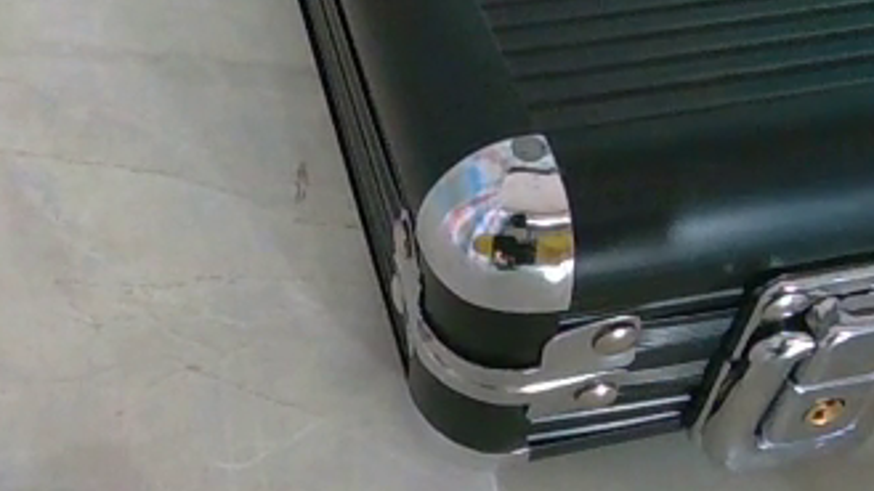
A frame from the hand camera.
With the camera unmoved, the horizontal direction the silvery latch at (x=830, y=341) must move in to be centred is left.
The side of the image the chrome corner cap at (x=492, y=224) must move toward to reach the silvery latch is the right.
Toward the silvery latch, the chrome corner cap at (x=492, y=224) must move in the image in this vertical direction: down.
